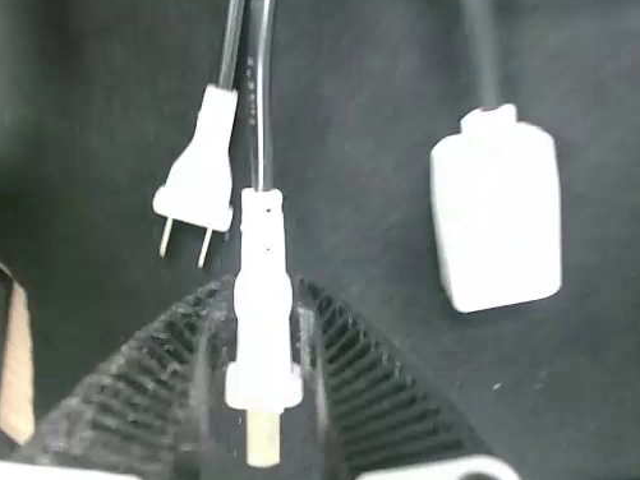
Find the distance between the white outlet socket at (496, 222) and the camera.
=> 16.7 cm
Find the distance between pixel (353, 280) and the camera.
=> 19.5 cm
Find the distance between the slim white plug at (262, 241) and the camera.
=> 12.5 cm
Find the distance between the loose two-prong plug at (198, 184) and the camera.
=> 17.9 cm
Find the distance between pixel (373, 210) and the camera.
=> 18.8 cm
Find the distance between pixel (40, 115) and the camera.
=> 18.3 cm
